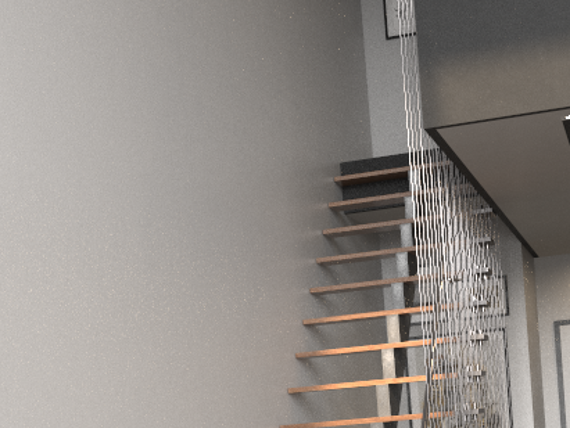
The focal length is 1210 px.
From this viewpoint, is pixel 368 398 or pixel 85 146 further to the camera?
pixel 368 398

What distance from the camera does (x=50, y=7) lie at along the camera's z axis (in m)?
4.98

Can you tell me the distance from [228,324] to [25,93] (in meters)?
2.18

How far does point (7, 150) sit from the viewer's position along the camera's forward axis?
4.44 metres

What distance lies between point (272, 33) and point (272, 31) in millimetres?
18

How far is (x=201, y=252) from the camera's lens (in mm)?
6245

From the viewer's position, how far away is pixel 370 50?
10.9m

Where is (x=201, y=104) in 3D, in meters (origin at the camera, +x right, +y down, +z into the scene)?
(-0.43, -0.54, 6.56)

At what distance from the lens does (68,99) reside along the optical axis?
5004 millimetres

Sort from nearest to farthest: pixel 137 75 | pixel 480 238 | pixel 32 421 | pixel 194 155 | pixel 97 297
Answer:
pixel 32 421, pixel 97 297, pixel 137 75, pixel 194 155, pixel 480 238

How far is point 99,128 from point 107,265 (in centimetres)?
57

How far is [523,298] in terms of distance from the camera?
33.5ft

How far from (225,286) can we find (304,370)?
1495mm

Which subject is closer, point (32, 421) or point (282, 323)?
point (32, 421)

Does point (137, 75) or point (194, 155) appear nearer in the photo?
point (137, 75)

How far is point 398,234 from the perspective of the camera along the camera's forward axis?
416 inches

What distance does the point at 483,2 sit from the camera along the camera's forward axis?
5.90m

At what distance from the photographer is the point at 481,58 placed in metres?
5.86

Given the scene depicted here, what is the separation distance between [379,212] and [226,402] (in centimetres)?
353

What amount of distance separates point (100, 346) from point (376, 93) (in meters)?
6.26

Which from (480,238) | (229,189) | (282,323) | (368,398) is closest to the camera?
(229,189)

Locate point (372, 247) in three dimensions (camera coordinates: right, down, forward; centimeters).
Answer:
(72, 28, 1030)

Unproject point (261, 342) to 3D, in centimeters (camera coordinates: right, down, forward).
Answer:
(-14, 73, 700)
